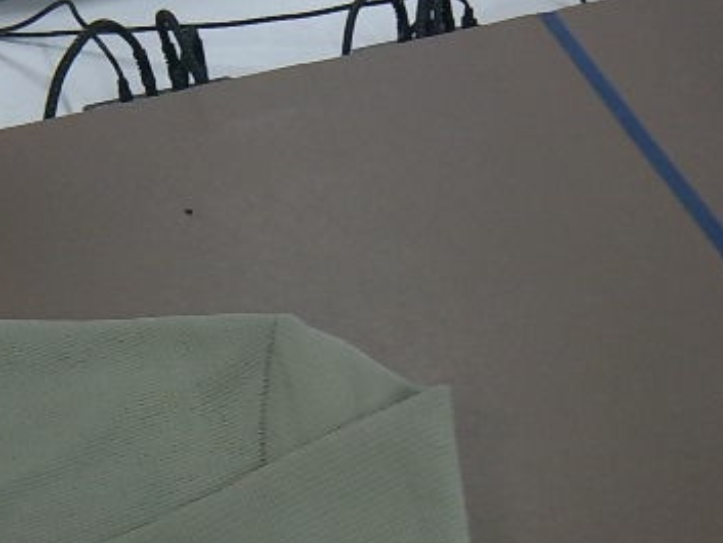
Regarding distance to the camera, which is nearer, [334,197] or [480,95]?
[334,197]

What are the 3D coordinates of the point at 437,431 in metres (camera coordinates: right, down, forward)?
(0.027, 0.058, 0.340)

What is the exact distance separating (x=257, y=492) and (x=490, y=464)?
3.34 inches

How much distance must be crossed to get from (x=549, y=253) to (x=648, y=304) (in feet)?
0.153

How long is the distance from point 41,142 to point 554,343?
0.245m

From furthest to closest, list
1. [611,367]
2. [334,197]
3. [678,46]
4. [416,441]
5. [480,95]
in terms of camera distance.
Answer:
[678,46] → [480,95] → [334,197] → [611,367] → [416,441]

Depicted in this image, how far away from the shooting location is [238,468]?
0.334 m

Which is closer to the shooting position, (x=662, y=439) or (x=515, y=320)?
(x=662, y=439)

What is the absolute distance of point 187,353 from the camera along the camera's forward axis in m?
0.363

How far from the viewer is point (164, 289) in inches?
15.25

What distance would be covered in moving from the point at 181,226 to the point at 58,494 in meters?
0.132

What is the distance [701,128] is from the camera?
46.9 cm

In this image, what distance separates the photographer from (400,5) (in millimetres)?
595

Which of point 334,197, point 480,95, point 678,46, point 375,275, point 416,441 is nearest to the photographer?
point 416,441

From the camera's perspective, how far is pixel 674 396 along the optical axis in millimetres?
364

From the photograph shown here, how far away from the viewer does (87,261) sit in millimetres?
395

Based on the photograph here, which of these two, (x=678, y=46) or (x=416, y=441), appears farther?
(x=678, y=46)

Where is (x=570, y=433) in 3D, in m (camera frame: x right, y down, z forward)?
(0.078, 0.060, 0.351)

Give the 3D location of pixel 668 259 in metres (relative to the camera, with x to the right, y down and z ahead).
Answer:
(0.132, -0.005, 0.411)

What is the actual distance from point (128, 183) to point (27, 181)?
0.141 feet

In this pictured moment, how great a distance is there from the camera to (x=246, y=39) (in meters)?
0.666

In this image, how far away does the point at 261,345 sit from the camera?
0.364 meters

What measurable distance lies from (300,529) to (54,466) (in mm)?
90
